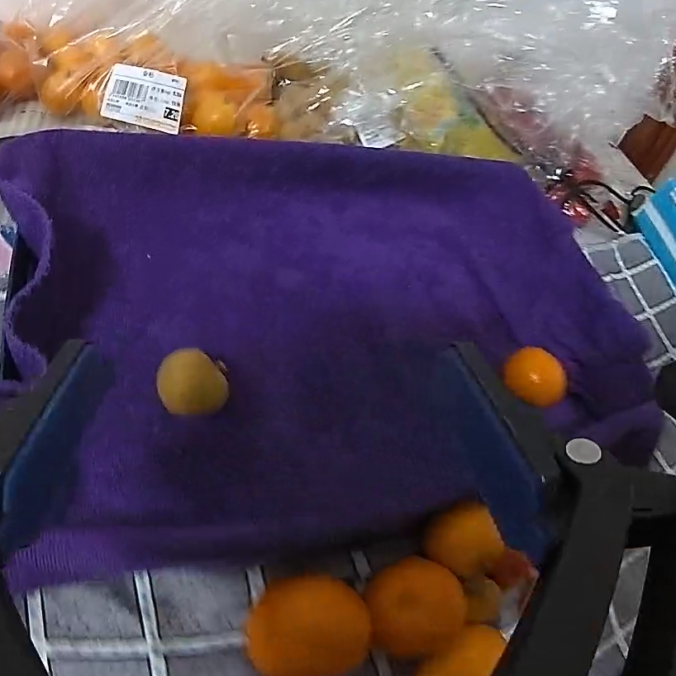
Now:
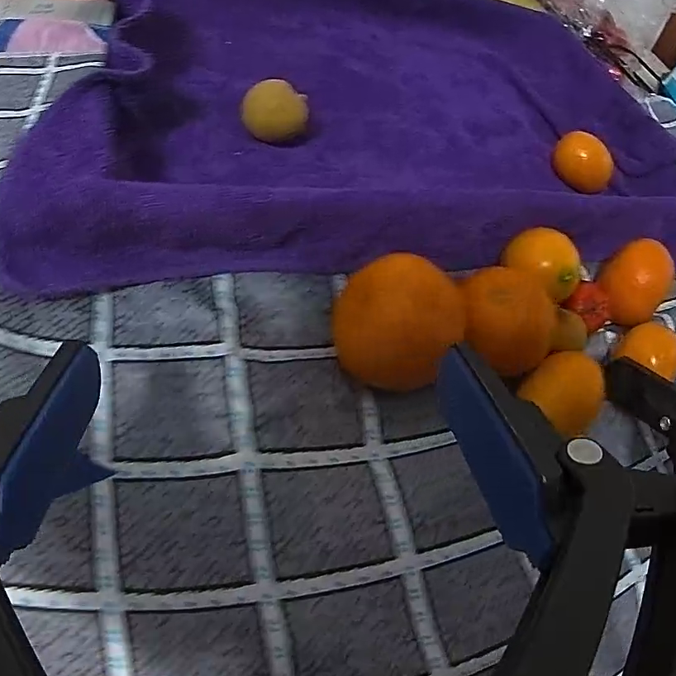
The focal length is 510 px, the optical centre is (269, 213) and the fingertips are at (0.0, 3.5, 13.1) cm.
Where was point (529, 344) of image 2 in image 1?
[433, 639]
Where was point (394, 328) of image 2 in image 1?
[301, 650]
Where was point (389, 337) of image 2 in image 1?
[296, 655]
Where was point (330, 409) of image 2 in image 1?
out of view
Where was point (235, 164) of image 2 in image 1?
[151, 448]
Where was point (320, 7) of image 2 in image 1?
[255, 191]
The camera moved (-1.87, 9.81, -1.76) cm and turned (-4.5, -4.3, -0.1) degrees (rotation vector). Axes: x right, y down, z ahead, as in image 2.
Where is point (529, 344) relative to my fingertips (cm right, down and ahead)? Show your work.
In image 1: (433, 639)
Lens distortion: too large to triangulate
Depth ≈ 15.1 cm
Right of the camera ≈ 8.7 cm
Down from the camera ≈ 4.4 cm
Offset = (right, down, depth) - fingertips = (8.7, 4.4, 15.1) - (0.0, 3.5, 13.1) = (8.7, 0.9, 2.0) cm
Between the fingers? no
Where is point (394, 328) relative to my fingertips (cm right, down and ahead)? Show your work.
In image 1: (301, 650)
Lens distortion: too large to triangulate
Depth ≈ 14.0 cm
Right of the camera ≈ 3.6 cm
Down from the camera ≈ 3.3 cm
Offset = (right, down, depth) - fingertips = (3.6, 3.3, 14.0) - (0.0, 3.5, 13.1) = (3.6, -0.2, 0.9) cm
Between the fingers? maybe
